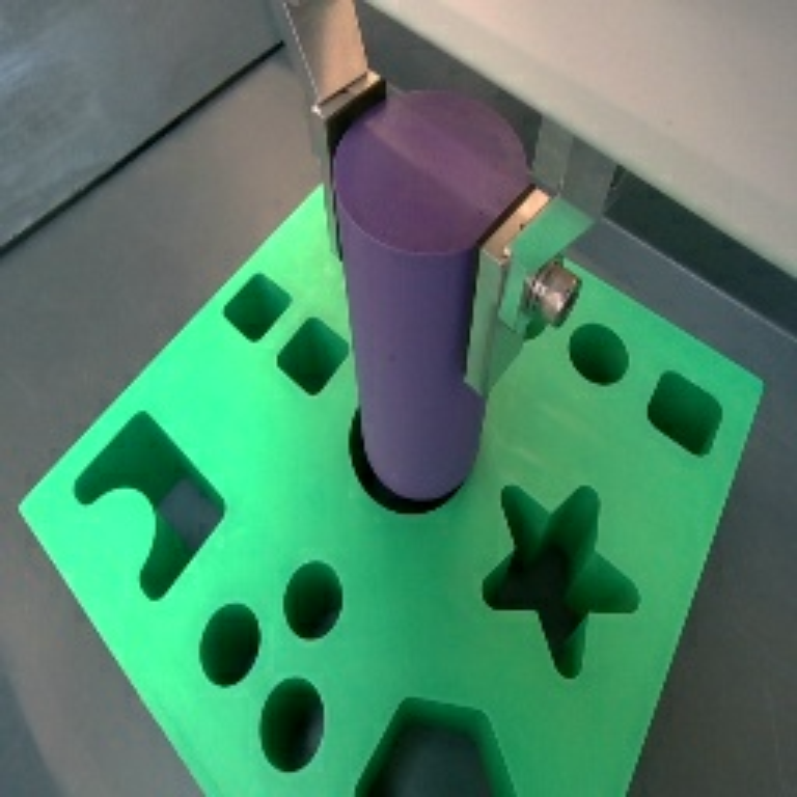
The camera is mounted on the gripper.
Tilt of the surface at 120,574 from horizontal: 1 deg
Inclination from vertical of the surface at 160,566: 4 deg
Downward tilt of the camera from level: 56 deg
